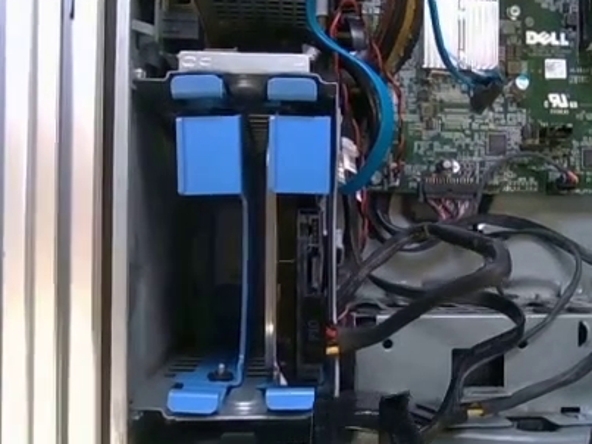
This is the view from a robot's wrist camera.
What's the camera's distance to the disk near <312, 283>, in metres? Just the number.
0.199
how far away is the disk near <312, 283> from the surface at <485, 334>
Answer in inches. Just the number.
4.0
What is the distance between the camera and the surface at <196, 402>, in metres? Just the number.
0.185
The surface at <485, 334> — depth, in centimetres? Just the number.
25.5
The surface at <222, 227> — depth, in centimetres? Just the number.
34.3
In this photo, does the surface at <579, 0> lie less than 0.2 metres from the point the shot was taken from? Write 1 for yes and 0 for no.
0
